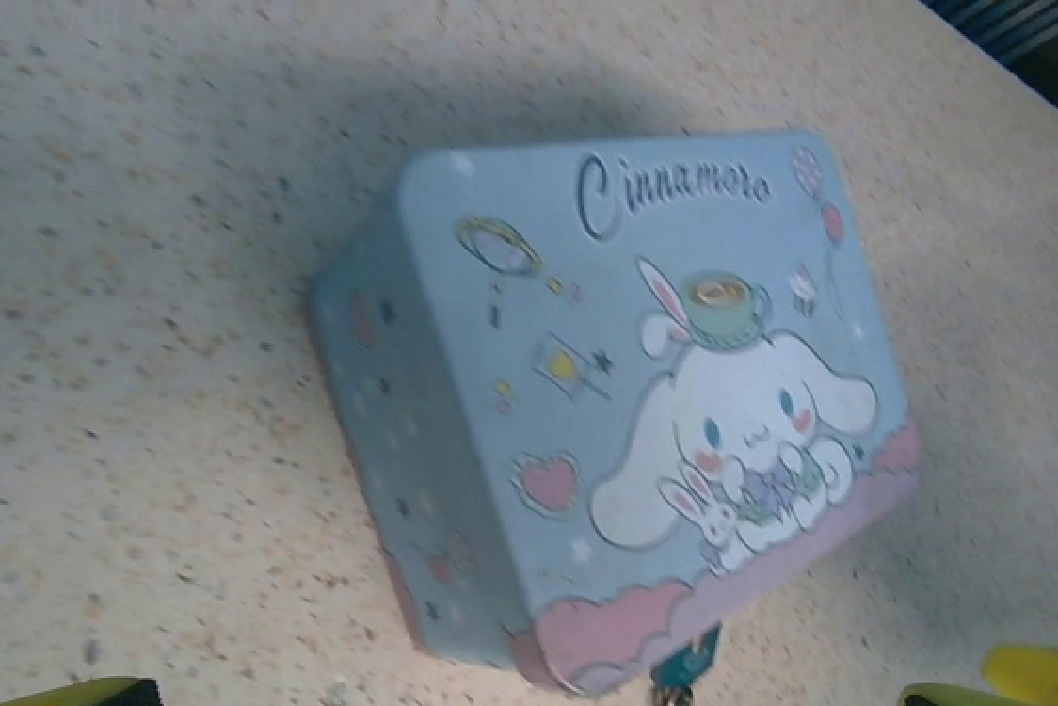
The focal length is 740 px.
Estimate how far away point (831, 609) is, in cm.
33.2
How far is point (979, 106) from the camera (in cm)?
51.5
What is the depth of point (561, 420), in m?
0.17
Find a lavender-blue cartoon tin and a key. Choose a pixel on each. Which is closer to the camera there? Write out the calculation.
Lavender-blue cartoon tin: at (614, 377), depth ≈ 18.1 cm
Key: at (673, 701), depth ≈ 26.9 cm
Compare the depths: 18.1 < 26.9
Answer: lavender-blue cartoon tin
